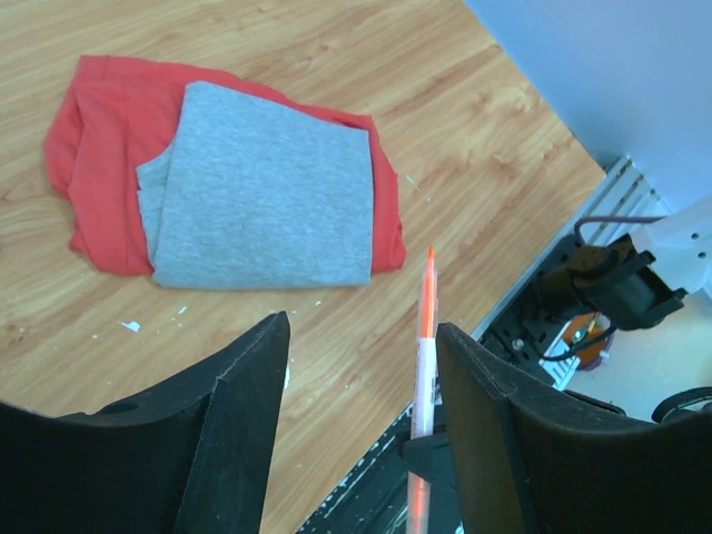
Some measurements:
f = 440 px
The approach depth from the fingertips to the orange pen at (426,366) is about 1.6 centimeters.
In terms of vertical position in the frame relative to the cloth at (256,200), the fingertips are further down.
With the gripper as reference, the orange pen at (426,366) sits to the right.
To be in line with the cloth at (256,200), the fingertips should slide 10.1 centimeters left.
